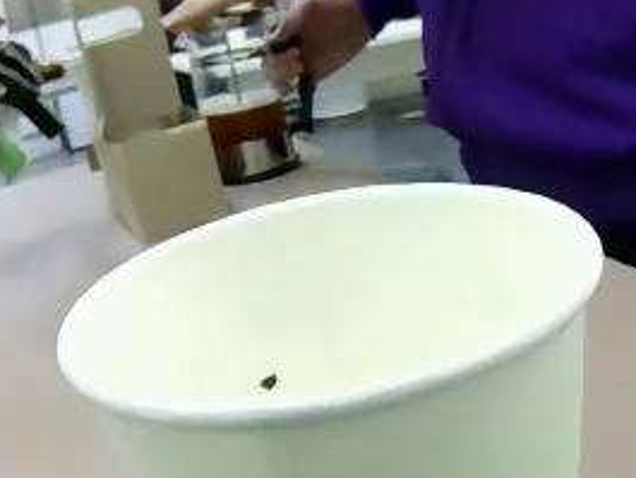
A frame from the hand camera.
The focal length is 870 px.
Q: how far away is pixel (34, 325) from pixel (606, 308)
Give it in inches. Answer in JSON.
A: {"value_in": 15.5}
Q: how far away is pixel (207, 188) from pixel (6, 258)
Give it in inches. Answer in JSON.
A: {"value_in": 8.5}
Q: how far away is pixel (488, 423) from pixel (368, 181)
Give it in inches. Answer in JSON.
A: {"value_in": 27.5}
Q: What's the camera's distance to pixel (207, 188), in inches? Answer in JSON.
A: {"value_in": 29.9}
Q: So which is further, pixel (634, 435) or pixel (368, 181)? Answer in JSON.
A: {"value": "pixel (368, 181)"}
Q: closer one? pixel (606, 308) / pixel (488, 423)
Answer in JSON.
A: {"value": "pixel (488, 423)"}
